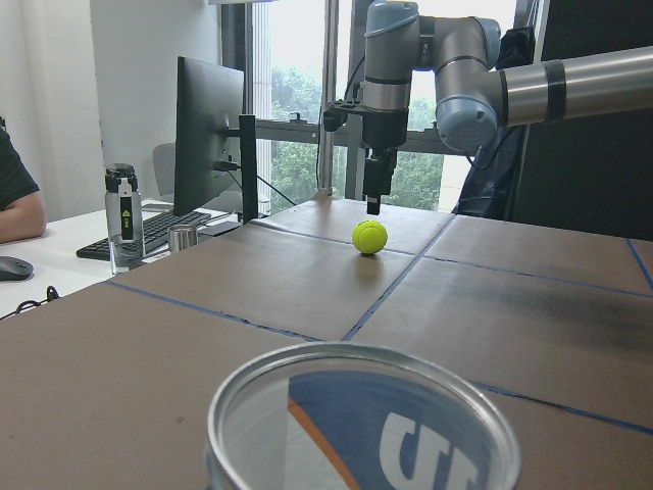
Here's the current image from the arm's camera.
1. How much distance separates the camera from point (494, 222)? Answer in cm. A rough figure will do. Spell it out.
one hundred twenty-two centimetres
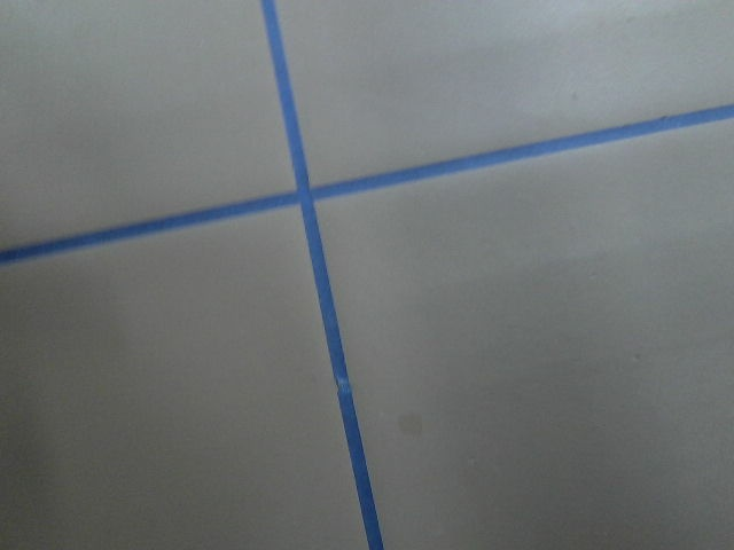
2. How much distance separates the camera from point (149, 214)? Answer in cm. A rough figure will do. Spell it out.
thirty-seven centimetres
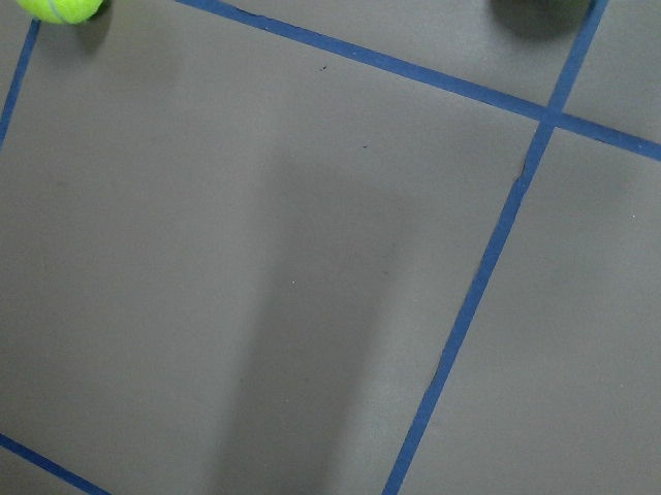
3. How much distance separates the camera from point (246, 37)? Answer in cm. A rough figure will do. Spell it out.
thirty-five centimetres
